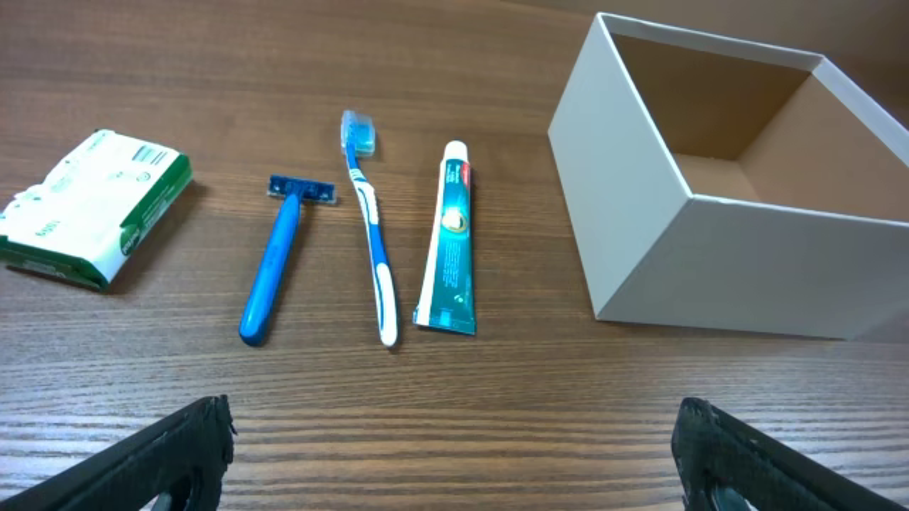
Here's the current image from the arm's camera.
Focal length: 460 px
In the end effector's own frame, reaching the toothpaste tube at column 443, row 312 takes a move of 0.6 centimeters left, 6.7 centimeters down and 14.3 centimeters forward.
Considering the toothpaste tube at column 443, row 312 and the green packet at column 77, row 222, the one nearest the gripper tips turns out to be the toothpaste tube.
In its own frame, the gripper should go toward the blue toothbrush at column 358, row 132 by 7.0 centimeters left and 0.6 centimeters up.
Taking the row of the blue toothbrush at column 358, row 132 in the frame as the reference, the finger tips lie below it.
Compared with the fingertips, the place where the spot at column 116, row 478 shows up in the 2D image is lower.
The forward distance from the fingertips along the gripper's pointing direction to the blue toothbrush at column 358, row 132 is 26.7 centimeters.
